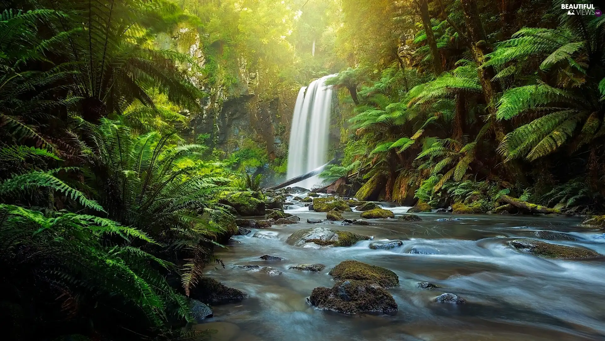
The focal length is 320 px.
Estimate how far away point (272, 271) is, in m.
3.52
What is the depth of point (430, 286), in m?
3.00
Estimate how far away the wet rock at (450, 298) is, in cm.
264.5
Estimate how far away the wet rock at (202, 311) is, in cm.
219.5
